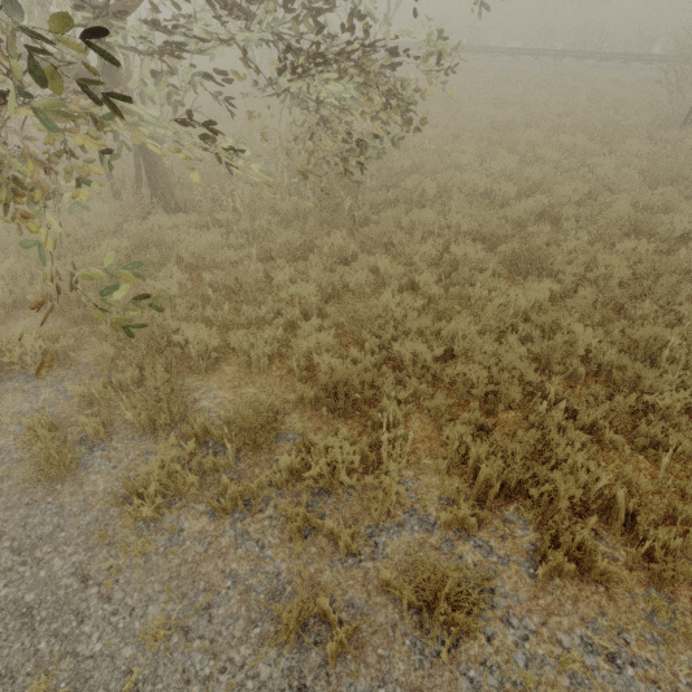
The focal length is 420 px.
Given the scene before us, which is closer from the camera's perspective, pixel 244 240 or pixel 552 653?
pixel 552 653

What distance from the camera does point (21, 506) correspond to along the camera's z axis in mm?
3950

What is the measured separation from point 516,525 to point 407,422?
5.14 ft

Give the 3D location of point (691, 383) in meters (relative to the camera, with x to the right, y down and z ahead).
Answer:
(4.13, 0.45, 4.82)

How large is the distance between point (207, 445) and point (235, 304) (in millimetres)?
2827

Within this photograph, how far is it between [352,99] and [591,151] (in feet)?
26.6

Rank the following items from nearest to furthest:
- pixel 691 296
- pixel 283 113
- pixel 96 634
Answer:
pixel 96 634
pixel 691 296
pixel 283 113

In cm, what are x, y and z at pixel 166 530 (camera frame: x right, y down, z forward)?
(-160, 166, 374)

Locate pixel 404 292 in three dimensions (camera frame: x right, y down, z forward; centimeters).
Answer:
(88, -79, 619)

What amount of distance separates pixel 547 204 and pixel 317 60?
5.01m

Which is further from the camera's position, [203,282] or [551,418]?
[203,282]

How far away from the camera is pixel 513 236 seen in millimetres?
8049

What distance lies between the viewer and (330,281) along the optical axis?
6.49 metres

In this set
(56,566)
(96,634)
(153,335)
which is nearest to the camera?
(96,634)

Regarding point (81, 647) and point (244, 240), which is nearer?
point (81, 647)

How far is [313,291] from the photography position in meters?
6.02

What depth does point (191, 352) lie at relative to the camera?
528cm

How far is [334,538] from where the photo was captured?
363 centimetres

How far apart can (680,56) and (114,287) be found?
17.3 m

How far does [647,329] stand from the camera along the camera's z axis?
16.8 ft

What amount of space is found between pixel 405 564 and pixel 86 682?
2449mm

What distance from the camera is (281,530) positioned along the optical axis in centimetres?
371

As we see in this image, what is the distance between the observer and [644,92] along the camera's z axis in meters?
15.6
